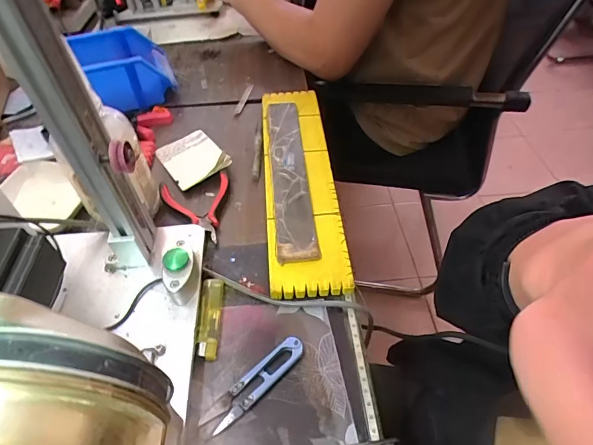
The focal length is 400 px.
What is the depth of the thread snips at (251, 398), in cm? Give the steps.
Opposite edges: (200, 427), (299, 338)
Physical size across the view ≈ 10.9 cm
Apparent size = sqrt((299 - 200)^2 + (427 - 338)^2) = 133 px
Depth = focal length * physical size / apparent size = 400 * 10.9 / 133 = 32.8 cm
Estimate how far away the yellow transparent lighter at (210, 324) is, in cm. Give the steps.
Opposite edges: (214, 278), (206, 360)
Physical size across the view ≈ 7.6 cm
Apparent size = sqrt((214 - 206)^2 + (360 - 278)^2) = 82 px
Depth = focal length * physical size / apparent size = 400 * 7.6 / 82 = 37.1 cm
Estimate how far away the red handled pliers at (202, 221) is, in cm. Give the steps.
Opposite edges: (161, 184), (216, 244)
Physical size across the view ≈ 9.4 cm
Apparent size = sqrt((216 - 161)^2 + (244 - 184)^2) = 81 px
Depth = focal length * physical size / apparent size = 400 * 9.4 / 81 = 46.4 cm
